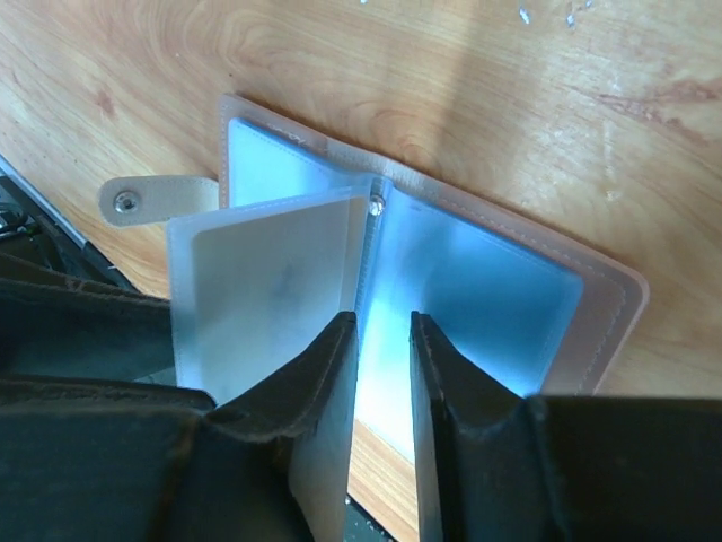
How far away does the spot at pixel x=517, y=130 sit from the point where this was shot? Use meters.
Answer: Its depth is about 0.118 meters.
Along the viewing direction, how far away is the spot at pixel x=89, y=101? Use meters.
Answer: Its depth is about 0.272 meters.
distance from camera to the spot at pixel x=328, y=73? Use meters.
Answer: Looks like 0.151 meters.
